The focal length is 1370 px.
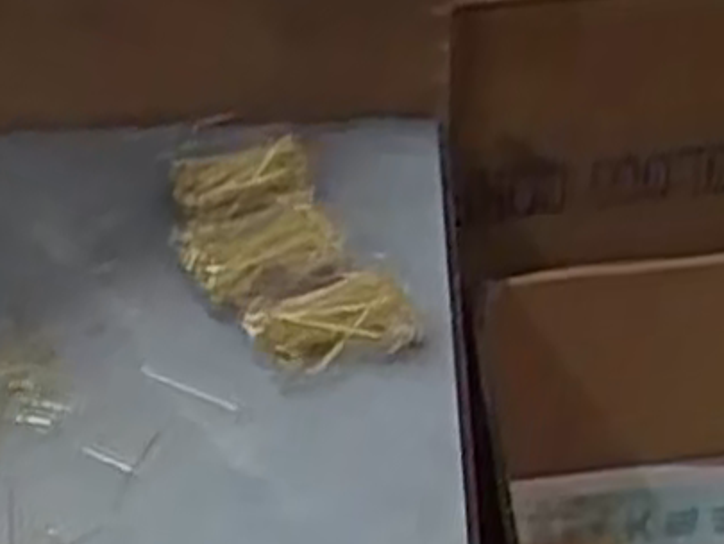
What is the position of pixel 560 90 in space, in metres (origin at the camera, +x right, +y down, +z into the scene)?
(0.121, -0.110, 0.838)

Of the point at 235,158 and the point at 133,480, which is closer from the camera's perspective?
the point at 133,480

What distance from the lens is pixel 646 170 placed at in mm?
874

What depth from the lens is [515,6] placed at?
802mm

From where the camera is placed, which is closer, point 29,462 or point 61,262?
point 29,462

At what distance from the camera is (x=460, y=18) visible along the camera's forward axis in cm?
79.5

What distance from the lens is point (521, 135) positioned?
848 millimetres

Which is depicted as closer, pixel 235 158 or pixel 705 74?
pixel 235 158

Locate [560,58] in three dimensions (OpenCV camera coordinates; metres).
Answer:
(0.118, -0.127, 0.823)

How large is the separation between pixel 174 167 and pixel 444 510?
27.6cm

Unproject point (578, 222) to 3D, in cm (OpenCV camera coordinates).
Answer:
(13.9, -3.1, 88.4)

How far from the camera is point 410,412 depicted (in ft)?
1.880

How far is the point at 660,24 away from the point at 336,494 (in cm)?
41.3

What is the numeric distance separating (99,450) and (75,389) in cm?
4.0

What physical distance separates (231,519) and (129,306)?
155mm

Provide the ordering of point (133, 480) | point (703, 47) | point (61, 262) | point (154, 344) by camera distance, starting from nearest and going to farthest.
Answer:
point (133, 480) → point (154, 344) → point (61, 262) → point (703, 47)

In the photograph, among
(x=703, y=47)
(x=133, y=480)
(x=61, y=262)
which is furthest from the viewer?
(x=703, y=47)

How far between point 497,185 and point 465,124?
6.0 cm

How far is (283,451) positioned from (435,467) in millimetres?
63

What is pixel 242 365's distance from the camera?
0.600 m

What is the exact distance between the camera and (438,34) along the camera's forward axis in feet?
2.668

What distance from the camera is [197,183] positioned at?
0.713 m

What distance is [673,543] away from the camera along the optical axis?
2.874 feet
